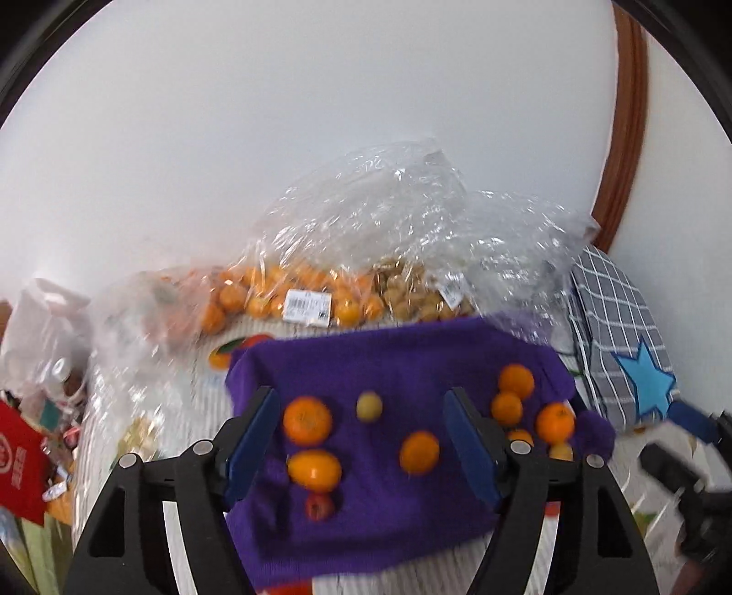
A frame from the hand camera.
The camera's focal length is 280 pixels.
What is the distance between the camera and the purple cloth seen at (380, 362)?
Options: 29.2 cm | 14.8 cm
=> 29.2 cm
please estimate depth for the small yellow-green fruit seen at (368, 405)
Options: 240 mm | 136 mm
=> 240 mm
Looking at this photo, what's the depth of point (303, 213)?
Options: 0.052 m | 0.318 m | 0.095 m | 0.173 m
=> 0.318 m
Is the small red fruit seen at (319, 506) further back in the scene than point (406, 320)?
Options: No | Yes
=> No
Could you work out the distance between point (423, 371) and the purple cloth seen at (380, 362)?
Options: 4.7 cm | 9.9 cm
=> 4.7 cm
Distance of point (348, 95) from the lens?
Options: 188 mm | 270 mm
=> 270 mm
